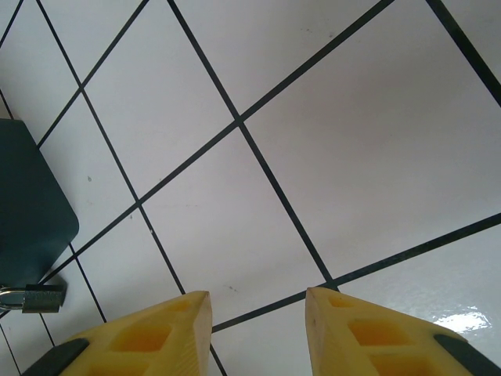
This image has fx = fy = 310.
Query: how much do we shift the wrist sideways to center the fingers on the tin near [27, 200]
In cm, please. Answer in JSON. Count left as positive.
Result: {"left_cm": 17.3}
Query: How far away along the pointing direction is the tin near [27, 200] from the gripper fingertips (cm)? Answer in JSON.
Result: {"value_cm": 13.8}
